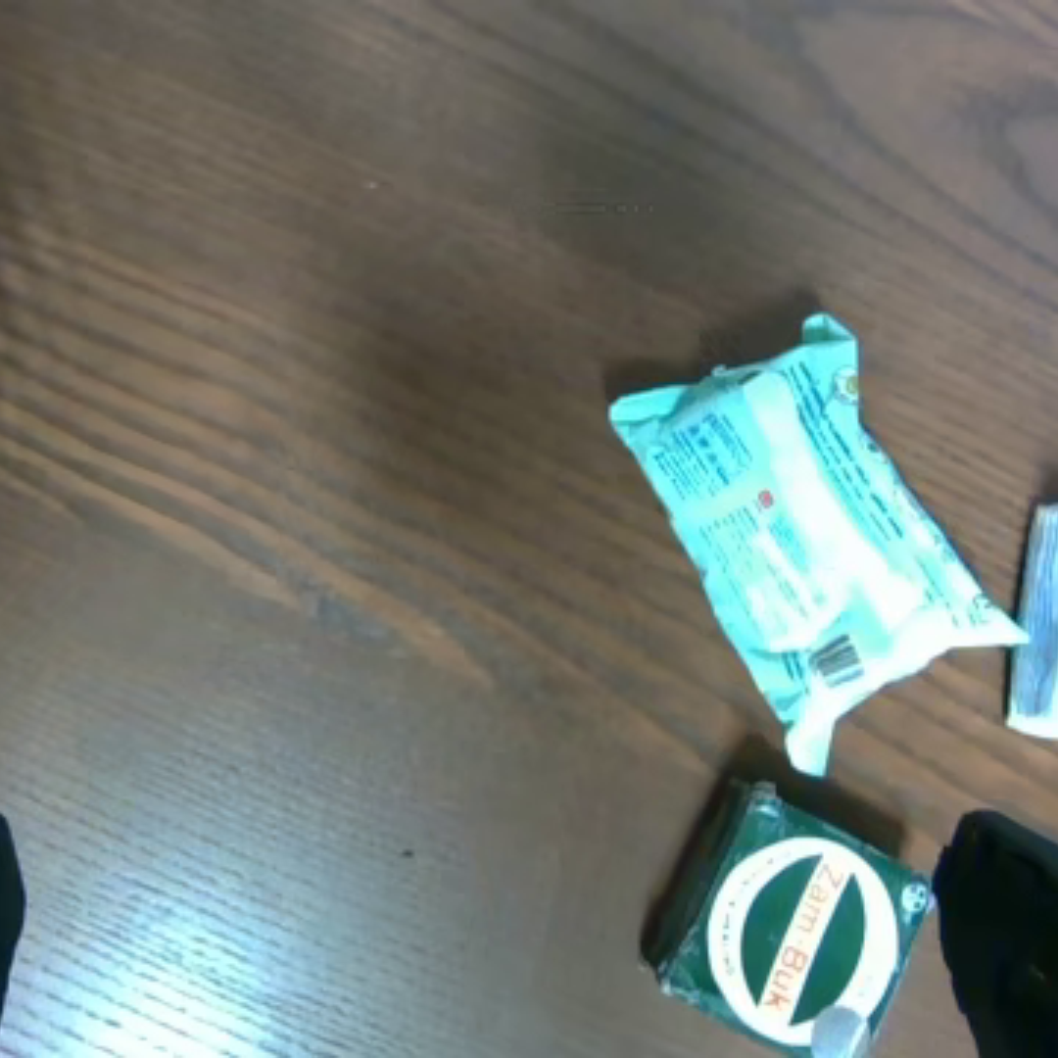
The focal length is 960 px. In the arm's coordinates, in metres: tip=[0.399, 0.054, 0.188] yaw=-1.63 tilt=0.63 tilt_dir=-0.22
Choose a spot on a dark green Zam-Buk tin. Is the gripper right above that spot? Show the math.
Dark green Zam-Buk tin: at (780, 938)
Spot straight below the gripper: (389, 747)
Error right in the picture ≈ 0.110 m
Error up in the picture ≈ -0.051 m
Picture right, in the arm's axes = (cos(yaw), sin(yaw)) = (cos(-1.63), sin(-1.63)) = (-0.059, -0.998)
Picture up, in the arm's axes = (-sin(yaw), cos(yaw)) = (0.998, -0.059)
Move = error right · picture right + error up · picture up = 0.110 · (-0.059, -0.998) + (-0.051) · (0.998, -0.059) = (-0.057, -0.107) m
Goal = tip + move = (0.399, 0.054) + (-0.057, -0.107) = (0.342, -0.053) m
Distance to move = √((-0.057)² + (-0.107)²) = 0.121 m
Lined up (within 0.02 m)? 0.121 ≥ 0.02, so no
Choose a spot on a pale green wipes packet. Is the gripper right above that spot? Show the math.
Pale green wipes packet: at (847, 598)
Spot straight below the gripper: (389, 747)
Error right in the picture ≈ 0.128 m
Error up in the picture ≈ 0.045 m
Picture right, in the arm's axes = (cos(yaw), sin(yaw)) = (cos(-1.63), sin(-1.63)) = (-0.059, -0.998)
Picture up, in the arm's axes = (-sin(yaw), cos(yaw)) = (0.998, -0.059)
Move = error right · picture right + error up · picture up = 0.128 · (-0.059, -0.998) + 0.045 · (0.998, -0.059) = (0.037, -0.130) m
Goal = tip + move = (0.399, 0.054) + (0.037, -0.130) = (0.436, -0.076) m
Distance to move = √(0.037² + (-0.130)²) = 0.135 m
Lined up (within 0.02 m)? 0.135 ≥ 0.02, so no
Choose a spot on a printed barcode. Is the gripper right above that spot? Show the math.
Printed barcode: at (839, 662)
Spot straight below the gripper: (389, 747)
Error right in the picture ≈ 0.126 m
Error up in the picture ≈ 0.026 m
Picture right, in the arm's axes = (cos(yaw), sin(yaw)) = (cos(-1.63), sin(-1.63)) = (-0.059, -0.998)
Picture up, in the arm's axes = (-sin(yaw), cos(yaw)) = (0.998, -0.059)
Move = error right · picture right + error up · picture up = 0.126 · (-0.059, -0.998) + 0.026 · (0.998, -0.059) = (0.019, -0.127) m
Goal = tip + move = (0.399, 0.054) + (0.019, -0.127) = (0.418, -0.073) m
Distance to move = √(0.019² + (-0.127)²) = 0.128 m
Lined up (within 0.02 m)? 0.128 ≥ 0.02, so no
